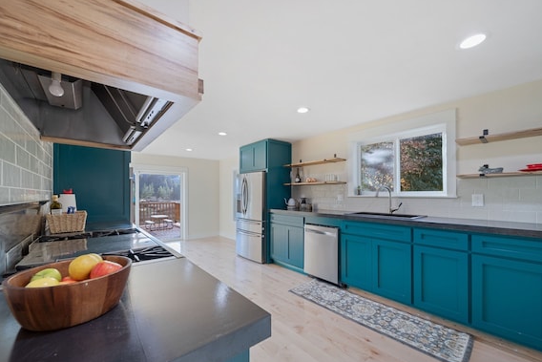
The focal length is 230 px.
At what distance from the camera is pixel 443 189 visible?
8.71 ft

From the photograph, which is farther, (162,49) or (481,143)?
(481,143)

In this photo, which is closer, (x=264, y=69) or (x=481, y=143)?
(x=264, y=69)

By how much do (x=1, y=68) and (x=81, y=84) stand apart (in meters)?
0.40

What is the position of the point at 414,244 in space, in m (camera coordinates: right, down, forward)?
(1.41, 0.63, 2.29)

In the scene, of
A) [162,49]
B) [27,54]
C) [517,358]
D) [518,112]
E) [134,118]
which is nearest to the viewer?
[27,54]

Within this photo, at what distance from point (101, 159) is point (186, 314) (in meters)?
2.45

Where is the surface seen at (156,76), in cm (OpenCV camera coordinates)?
(-32, -29, 66)

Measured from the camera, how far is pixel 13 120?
3.55 ft

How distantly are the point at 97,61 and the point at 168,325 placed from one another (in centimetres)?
65

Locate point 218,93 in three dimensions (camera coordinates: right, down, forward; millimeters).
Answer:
(-523, -890, 2359)

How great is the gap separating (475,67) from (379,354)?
7.81ft

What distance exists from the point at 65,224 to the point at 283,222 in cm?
275

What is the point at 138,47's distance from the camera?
639 mm

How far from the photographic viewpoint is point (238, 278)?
336cm

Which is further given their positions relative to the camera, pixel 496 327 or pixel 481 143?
pixel 481 143

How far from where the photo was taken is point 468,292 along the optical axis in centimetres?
197

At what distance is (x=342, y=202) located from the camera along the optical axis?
3590 millimetres

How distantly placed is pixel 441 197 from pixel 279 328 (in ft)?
7.30

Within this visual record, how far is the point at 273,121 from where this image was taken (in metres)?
3.26

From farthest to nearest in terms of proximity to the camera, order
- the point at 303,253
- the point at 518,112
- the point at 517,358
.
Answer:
the point at 303,253, the point at 518,112, the point at 517,358

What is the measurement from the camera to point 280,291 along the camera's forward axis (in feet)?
9.43

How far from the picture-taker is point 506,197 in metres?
2.21
